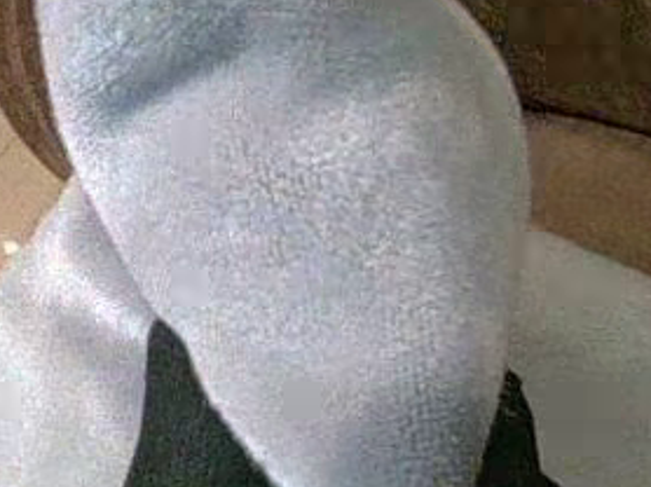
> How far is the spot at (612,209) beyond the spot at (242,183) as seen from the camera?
51.9 cm
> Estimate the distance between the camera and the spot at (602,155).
61.4 cm
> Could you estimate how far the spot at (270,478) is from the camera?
6.4 cm
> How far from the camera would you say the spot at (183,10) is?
6.7 cm
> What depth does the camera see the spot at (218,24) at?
6.6 cm
